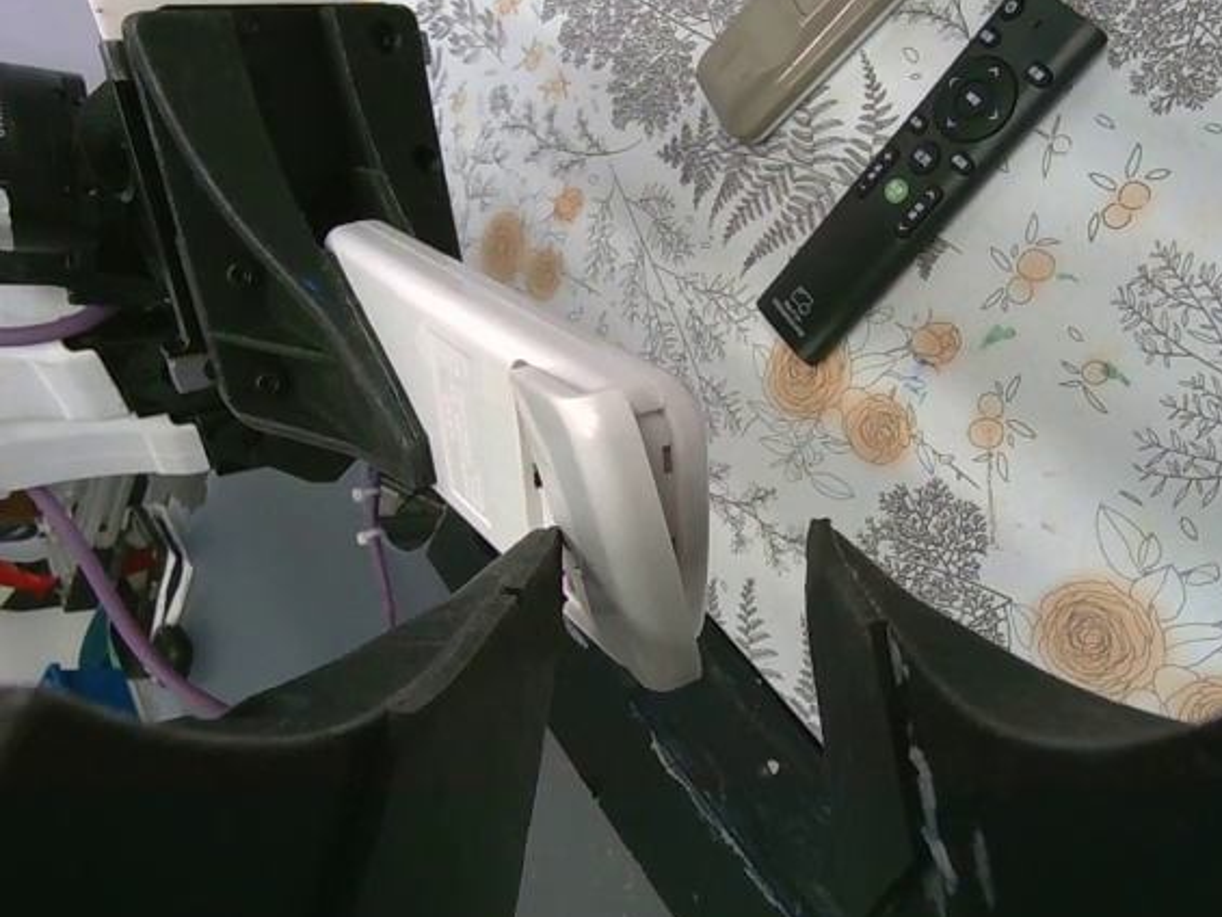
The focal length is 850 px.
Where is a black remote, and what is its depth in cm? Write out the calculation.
Position in the image: (1030, 50)
Edges: (782, 335), (1067, 8)
Size in the image = √((1067 - 782)² + (335 - 8)²) = 434 px
True size ≈ 14.8 cm
Distance from the camera = focal length × true size / size in the image = 850 × 14.8 / 434 = 29.0 cm
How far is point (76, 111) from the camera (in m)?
0.253
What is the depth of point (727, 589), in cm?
37.5
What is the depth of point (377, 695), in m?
0.076
